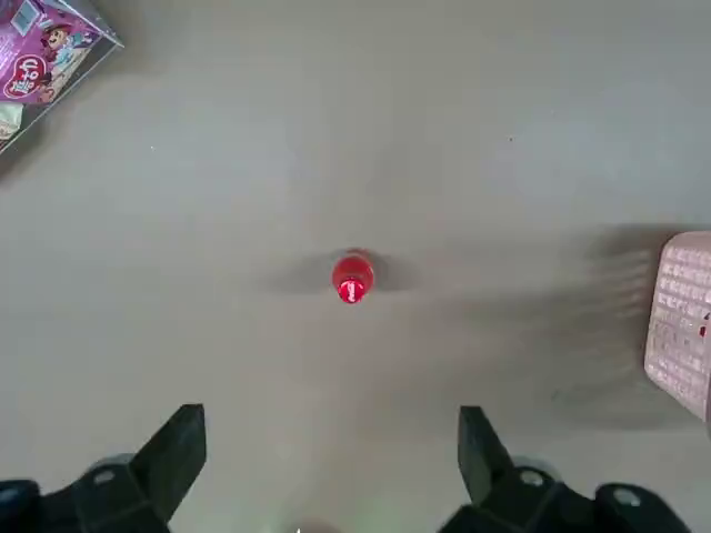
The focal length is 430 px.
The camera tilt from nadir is 9°.
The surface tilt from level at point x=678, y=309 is 86°.
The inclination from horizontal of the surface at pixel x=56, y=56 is 87°.
